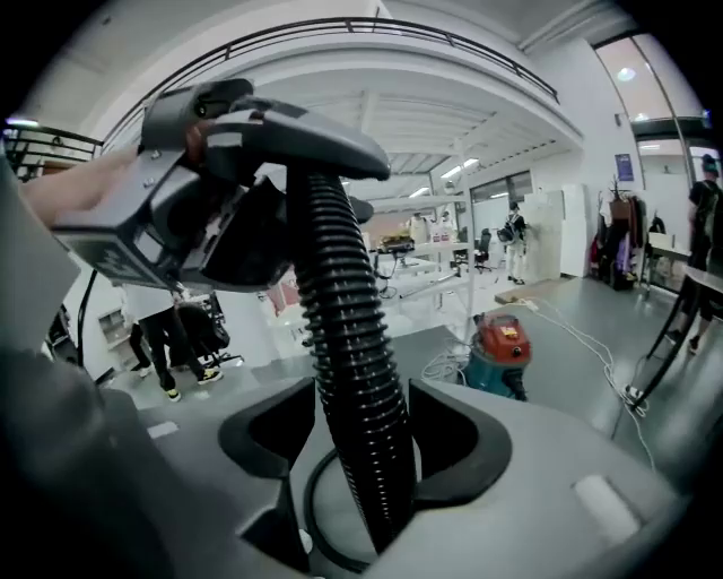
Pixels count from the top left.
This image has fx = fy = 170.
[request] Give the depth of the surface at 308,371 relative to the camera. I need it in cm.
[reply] Roughly 123.8 cm from the viewpoint.
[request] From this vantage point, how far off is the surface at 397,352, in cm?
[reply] 131.1 cm, roughly.
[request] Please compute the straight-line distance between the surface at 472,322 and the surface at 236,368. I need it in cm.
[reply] Approximately 231.8 cm.
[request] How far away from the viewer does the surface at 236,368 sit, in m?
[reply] Looks like 1.362 m.
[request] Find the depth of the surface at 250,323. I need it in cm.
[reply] I'd estimate 120.8 cm.
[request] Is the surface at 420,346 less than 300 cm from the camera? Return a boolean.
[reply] true
